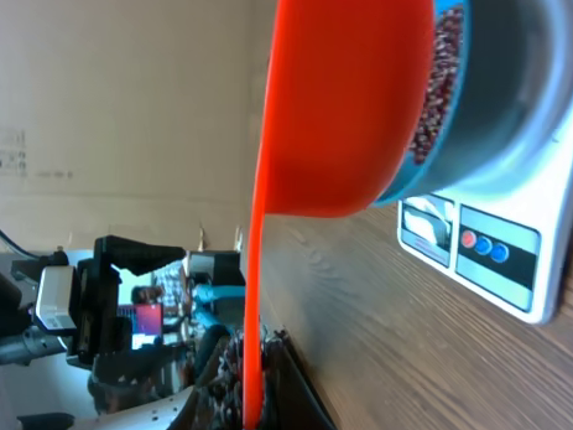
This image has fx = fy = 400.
**Question:** is the camera less than 400 mm away from point <563, 263>
Write 1 for yes and 0 for no.
**Answer:** 1

**Question:** Distance of point <514, 32> relative to point <118, 359>, in mm?
**Answer:** 361

**Question:** Which is farther from the spot the photo was taken from, point <336, 408> or point <456, 10>?
**Answer:** point <336, 408>

